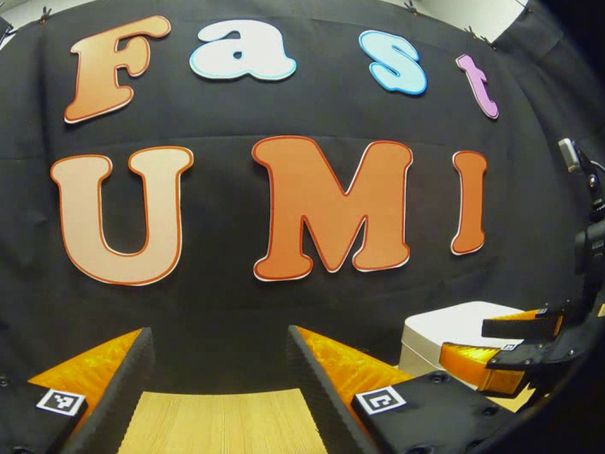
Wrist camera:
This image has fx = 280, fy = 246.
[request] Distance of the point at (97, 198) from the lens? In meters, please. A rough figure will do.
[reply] 0.39 meters
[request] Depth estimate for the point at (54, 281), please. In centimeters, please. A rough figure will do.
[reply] 37 centimeters
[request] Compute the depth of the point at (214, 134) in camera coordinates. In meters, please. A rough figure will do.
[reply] 0.46 meters
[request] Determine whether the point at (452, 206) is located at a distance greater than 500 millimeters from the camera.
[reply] Yes
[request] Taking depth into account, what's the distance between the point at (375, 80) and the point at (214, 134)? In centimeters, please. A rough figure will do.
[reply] 42 centimeters
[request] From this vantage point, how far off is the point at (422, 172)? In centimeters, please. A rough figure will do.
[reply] 60 centimeters
